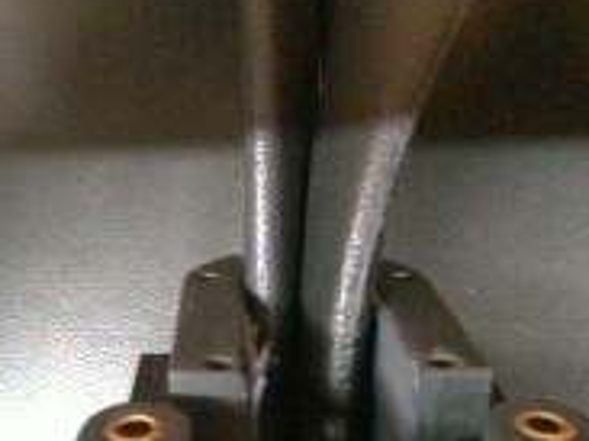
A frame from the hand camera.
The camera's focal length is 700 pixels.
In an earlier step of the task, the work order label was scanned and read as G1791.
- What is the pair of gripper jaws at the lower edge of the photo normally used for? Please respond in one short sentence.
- Gripper jaws are normally used for grasping and holding objects.
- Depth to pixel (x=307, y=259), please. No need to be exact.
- 102 mm
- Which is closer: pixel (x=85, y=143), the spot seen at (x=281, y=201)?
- the spot seen at (x=281, y=201)
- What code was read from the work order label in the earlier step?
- The code was G1791.
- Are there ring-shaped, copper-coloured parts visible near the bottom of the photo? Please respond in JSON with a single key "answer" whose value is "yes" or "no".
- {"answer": "yes"}
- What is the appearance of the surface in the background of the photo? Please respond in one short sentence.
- The background is a grey, finely textured surface with a dark brown area above it.
